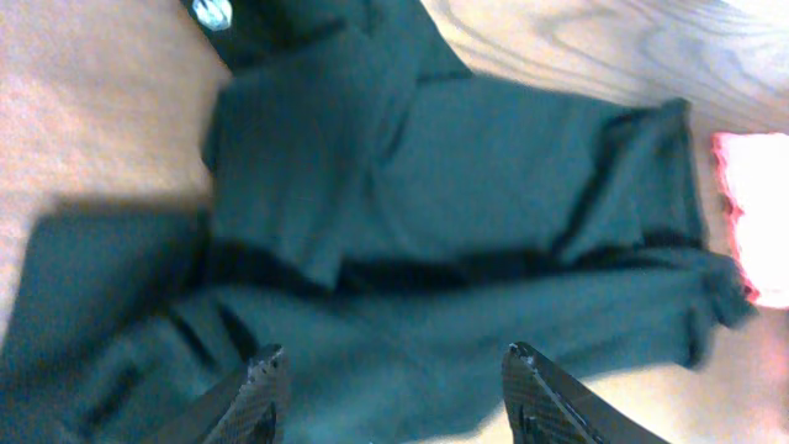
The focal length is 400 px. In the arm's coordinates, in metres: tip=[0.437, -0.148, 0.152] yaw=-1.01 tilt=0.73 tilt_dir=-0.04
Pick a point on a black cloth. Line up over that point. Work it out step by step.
Black cloth: pixel (453, 216)
Spot straight below the gripper: (294, 317)
Offset right in the image: about 0.120 m
Offset up in the image: about 0.063 m
Image right, in the arm's axes = (cos(yaw), sin(yaw)) = (cos(-1.01), sin(-1.01)) = (0.532, -0.847)
Image up, in the arm's axes = (-sin(yaw), cos(yaw)) = (0.847, 0.532)
Move = offset right * image right + offset up * image up = 0.120 * (0.532, -0.847) + 0.063 * (0.847, 0.532) = (0.117, -0.068) m
Goal = tip + move = (0.437, -0.148) + (0.117, -0.068) = (0.554, -0.216) m
Length of the move = sqrt(0.117^2 + (-0.068)^2) = 0.135 m
Lined up before the move (within 0.02 m)? 0.135 >= 0.02, so no
